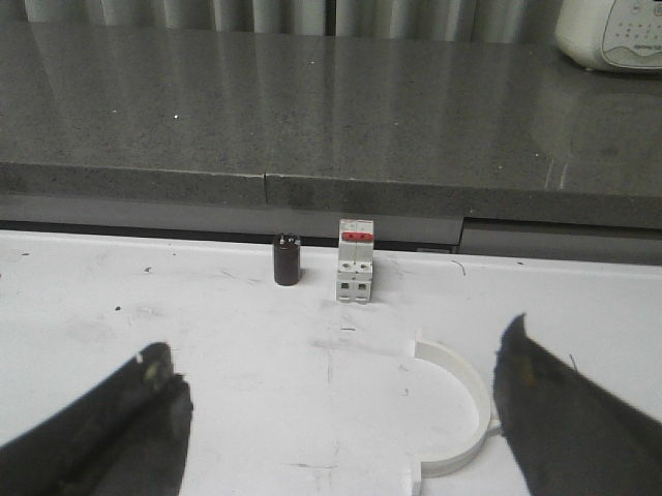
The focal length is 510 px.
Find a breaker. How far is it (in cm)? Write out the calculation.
Pixel: (353, 281)
Endpoints: (353, 299), (357, 220)
Size in the image = √((357 - 353)² + (299 - 220)²) = 79 px
Real size ≈ 8.3 cm
Distance = focal length × real size / size in the image = 510 × 8.3 / 79 = 53.6 cm
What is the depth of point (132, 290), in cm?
54.1
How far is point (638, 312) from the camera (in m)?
0.532
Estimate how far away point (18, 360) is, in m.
0.460
